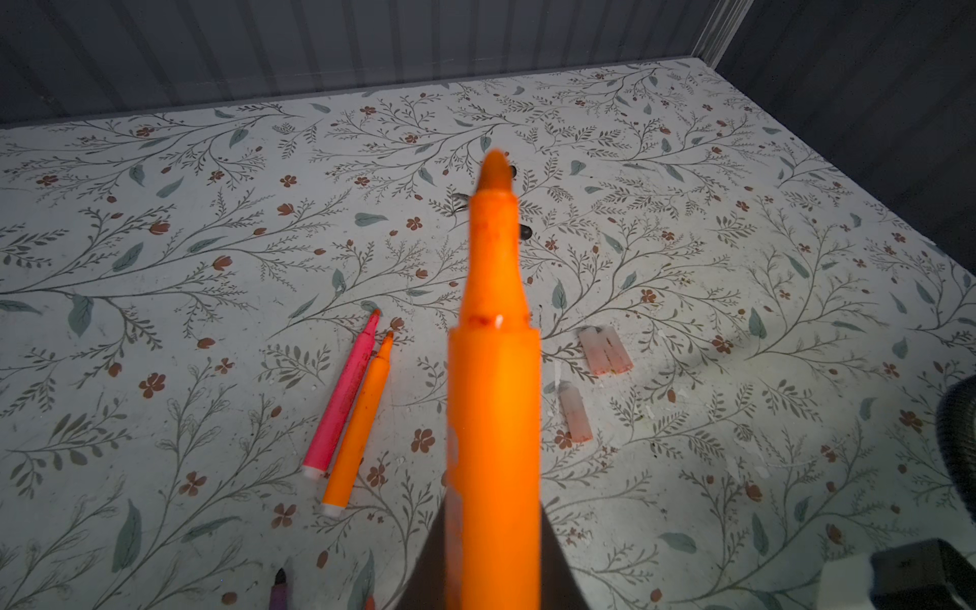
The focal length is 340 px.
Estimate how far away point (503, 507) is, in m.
0.05
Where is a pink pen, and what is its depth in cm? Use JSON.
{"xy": [347, 386], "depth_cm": 24.8}
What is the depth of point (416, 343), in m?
0.28
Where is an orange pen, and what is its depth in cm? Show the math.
Position in the image: (493, 528)
Endpoints: (448, 379), (540, 379)
Span in the image = 540 − 448 = 92 px
Real span ≈ 1.4 cm
Distance from the camera = focal length × real span / span in the image = 340 × 1.4 / 92 = 5.2 cm
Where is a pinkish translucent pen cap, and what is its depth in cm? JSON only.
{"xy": [591, 339], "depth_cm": 29.3}
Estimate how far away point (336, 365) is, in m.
0.27
